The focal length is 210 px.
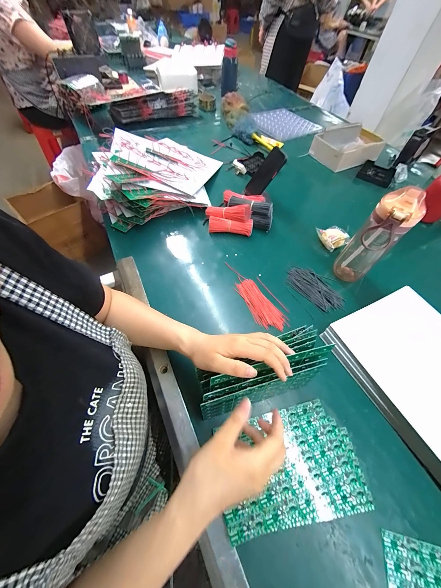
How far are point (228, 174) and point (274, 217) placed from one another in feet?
0.882

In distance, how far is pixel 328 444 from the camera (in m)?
0.320

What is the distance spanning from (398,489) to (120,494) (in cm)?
38.8

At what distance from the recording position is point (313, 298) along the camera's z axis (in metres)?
0.488

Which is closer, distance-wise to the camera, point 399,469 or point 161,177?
point 399,469

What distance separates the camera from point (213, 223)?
22.72 inches

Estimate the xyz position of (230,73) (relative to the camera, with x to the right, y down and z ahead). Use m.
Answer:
(0.051, -1.142, 1.099)

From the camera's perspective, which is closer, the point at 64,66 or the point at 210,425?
the point at 210,425

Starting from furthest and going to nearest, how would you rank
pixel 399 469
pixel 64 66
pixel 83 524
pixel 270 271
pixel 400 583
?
pixel 64 66 → pixel 270 271 → pixel 399 469 → pixel 400 583 → pixel 83 524

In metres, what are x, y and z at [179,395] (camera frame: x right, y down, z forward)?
(-0.070, 0.171, 0.357)

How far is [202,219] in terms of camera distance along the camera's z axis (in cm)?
61.0

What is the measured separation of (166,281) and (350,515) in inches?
19.81

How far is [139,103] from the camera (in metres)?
0.850

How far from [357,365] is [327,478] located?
0.611 ft

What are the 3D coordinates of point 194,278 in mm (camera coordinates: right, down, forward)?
(-62, -37, 507)

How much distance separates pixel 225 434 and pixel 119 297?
290 mm

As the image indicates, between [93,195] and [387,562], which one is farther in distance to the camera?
[93,195]

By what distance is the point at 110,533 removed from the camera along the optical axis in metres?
0.332

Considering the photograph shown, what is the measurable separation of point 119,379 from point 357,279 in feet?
1.787

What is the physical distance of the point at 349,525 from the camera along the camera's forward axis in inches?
11.55

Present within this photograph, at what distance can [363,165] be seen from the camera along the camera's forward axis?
31.95 inches

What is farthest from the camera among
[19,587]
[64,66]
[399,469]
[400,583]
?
[64,66]

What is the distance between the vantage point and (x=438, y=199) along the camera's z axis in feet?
1.958
